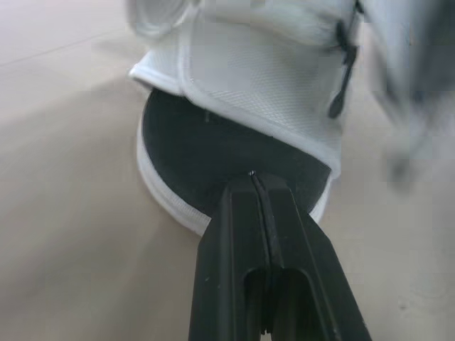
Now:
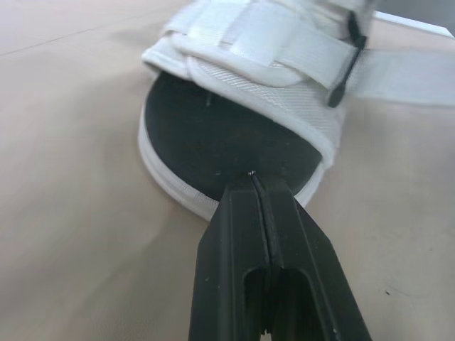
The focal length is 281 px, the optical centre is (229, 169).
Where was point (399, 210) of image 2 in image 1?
[403, 219]
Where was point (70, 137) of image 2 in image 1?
[67, 144]
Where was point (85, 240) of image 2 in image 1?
[81, 252]
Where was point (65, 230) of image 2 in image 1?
[60, 241]
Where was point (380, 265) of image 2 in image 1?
[384, 276]
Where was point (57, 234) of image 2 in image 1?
[52, 245]
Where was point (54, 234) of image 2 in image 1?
[49, 245]
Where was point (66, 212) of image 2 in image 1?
[62, 223]
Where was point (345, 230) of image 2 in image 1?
[347, 240]
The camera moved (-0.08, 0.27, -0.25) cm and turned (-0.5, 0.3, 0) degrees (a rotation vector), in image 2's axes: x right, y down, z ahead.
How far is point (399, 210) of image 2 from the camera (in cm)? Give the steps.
Same point in image 1: (403, 219)
Lens distortion: small
Corrected for the turn = (403, 219) rotated by (0.5, -0.3, 0) degrees = (401, 216)
Disparity in y = 216 - 210 = 6 px, too small to triangulate
Depth by eye: about 14.4 cm
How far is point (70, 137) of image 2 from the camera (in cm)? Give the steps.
Same point in image 1: (67, 144)
Lens distortion: small
Corrected for the turn = (67, 144) rotated by (0.5, -0.3, 0) degrees = (65, 141)
Disparity in x = 65 - 70 = -5 px, too small to triangulate
Depth by eye: about 14.5 cm
